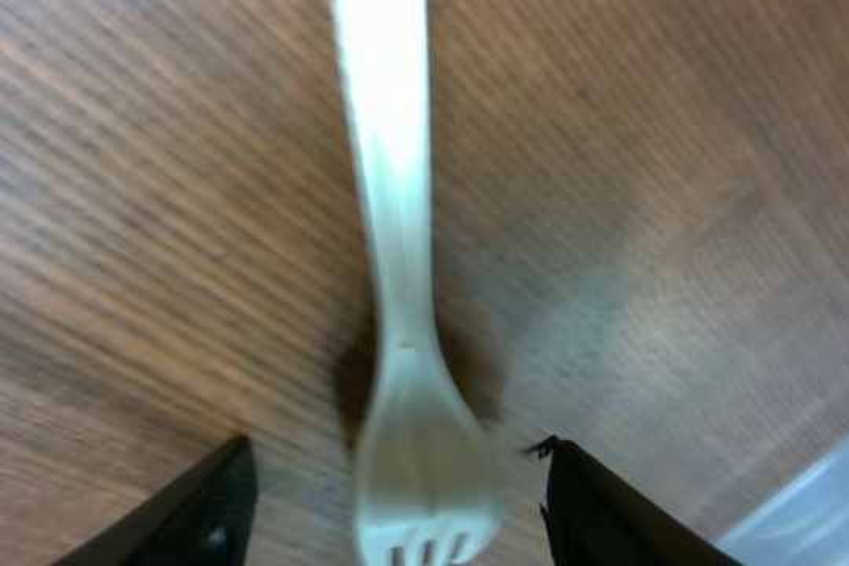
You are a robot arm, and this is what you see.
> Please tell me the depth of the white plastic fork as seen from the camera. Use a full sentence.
In this image, the depth of the white plastic fork is roughly 10.0 cm.
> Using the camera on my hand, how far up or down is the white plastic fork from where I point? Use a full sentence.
In the eye-in-hand camera, the up/down gap between the gripper's aim and the white plastic fork is 1.3 cm down.
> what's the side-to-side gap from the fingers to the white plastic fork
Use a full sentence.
For the fingers to line up with the white plastic fork, the hand should shift 0.6 cm right.
